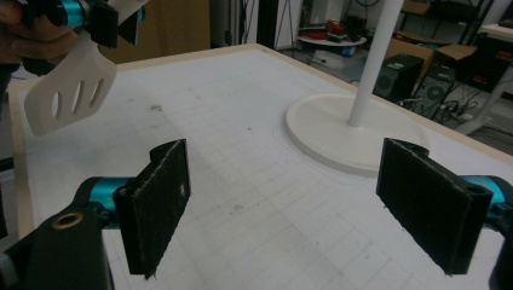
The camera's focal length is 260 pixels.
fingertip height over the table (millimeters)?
140
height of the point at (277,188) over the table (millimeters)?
0
